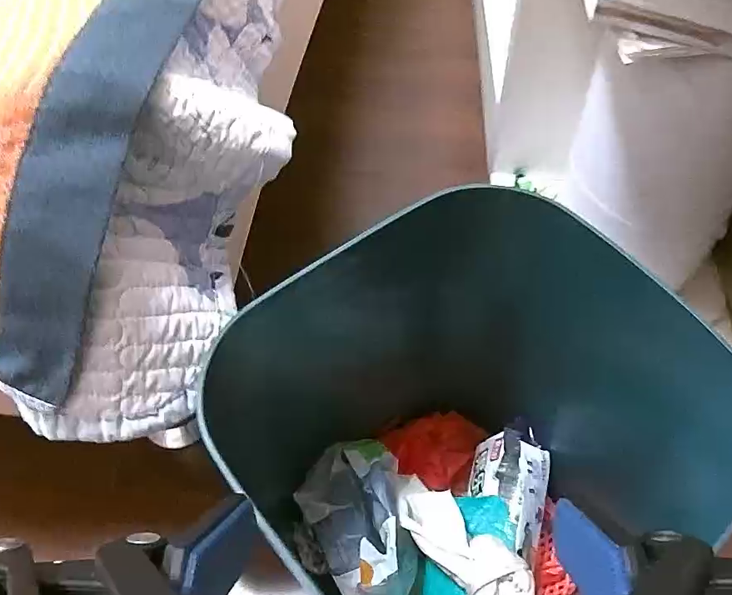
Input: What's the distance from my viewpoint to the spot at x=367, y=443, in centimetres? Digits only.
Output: 38.8
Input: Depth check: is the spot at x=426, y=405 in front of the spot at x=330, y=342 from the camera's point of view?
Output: No
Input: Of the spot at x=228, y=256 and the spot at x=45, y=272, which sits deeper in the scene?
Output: spot at x=228, y=256
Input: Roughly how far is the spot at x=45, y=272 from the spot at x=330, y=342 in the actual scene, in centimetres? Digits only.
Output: 15.2
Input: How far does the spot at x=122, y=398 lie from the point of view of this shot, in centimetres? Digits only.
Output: 26.2
